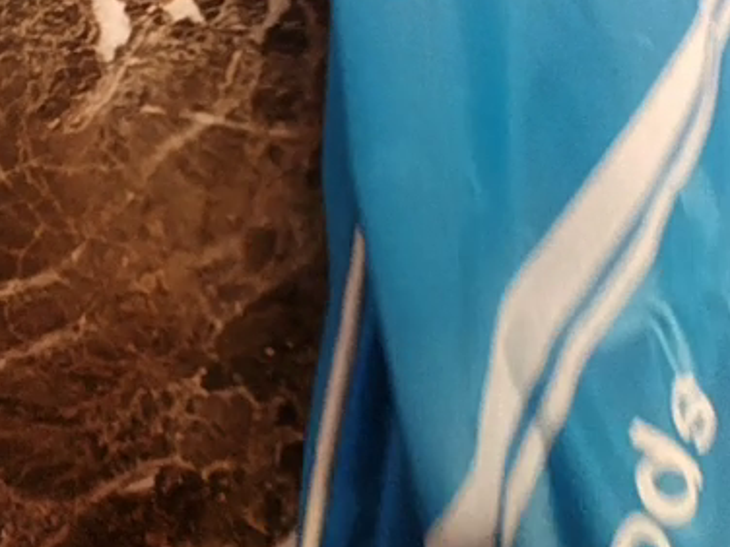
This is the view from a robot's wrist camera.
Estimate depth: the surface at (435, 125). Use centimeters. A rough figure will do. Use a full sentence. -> In camera coordinates, the surface at (435, 125) has a depth of 11 centimeters.
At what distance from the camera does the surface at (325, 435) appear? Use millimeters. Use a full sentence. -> The camera is separated from the surface at (325, 435) by 115 millimeters.
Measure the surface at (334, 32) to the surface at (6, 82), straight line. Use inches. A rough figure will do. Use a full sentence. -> The Euclidean distance from the surface at (334, 32) to the surface at (6, 82) measures 2 inches.
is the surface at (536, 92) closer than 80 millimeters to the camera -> no
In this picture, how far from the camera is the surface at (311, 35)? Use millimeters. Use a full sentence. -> From where the picture was taken, the surface at (311, 35) is about 120 millimeters away.
